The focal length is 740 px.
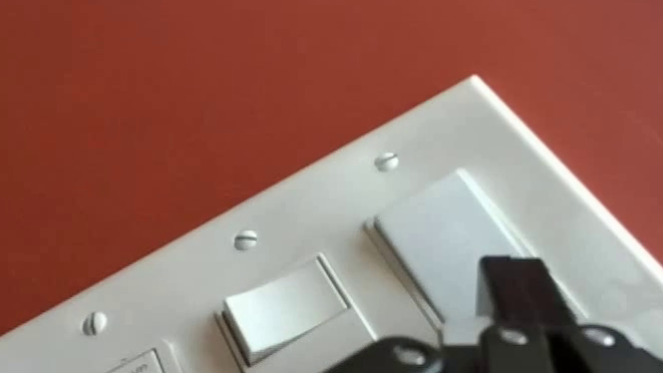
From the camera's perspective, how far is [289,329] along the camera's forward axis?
19.6cm

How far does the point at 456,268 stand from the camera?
19.4 centimetres

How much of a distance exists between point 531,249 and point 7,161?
6.77 inches

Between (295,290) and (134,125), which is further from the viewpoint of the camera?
(134,125)

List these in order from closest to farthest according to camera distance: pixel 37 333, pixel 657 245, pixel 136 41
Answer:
pixel 657 245
pixel 37 333
pixel 136 41

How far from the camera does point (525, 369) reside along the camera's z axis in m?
0.111

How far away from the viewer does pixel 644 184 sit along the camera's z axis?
0.201 m

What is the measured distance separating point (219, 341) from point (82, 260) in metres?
0.054

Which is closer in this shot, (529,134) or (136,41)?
(529,134)

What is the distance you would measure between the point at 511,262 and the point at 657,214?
6.1 cm

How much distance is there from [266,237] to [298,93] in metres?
0.054

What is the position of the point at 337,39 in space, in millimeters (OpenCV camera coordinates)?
(2, -50, 255)

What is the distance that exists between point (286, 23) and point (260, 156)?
0.057m

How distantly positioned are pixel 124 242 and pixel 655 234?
0.500 ft

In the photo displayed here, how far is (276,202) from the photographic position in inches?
8.72

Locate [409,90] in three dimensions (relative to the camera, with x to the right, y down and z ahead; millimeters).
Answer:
(25, -31, 236)

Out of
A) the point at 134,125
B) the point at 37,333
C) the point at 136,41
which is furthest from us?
the point at 136,41

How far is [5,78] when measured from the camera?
275 millimetres

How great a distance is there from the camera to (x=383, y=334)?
0.189 metres

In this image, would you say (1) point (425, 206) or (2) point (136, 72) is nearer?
(1) point (425, 206)

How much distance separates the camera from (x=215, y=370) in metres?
0.194

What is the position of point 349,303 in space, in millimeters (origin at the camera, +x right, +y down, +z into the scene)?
(5, 32, 197)

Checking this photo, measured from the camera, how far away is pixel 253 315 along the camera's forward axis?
0.199 m
